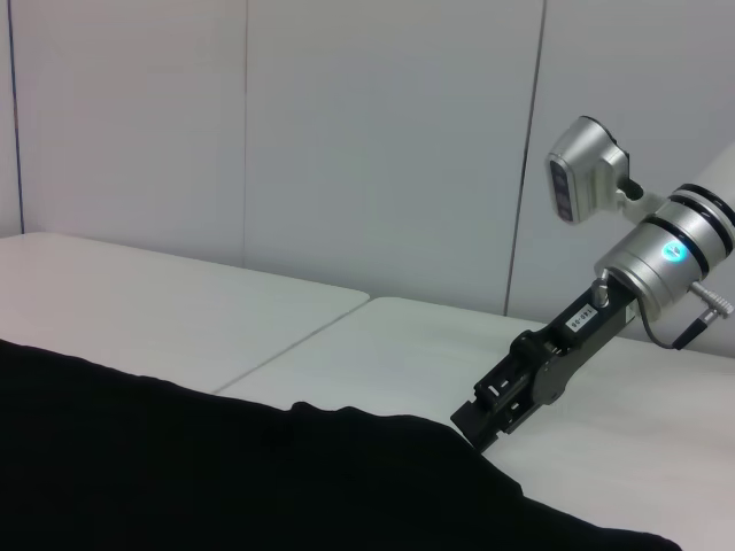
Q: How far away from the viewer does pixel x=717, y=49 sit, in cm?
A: 72.8 cm.
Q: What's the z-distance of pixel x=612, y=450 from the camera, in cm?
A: 53.8 cm.
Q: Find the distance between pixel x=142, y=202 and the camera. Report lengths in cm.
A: 103.7 cm.
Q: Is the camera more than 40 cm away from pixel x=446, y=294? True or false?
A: True.
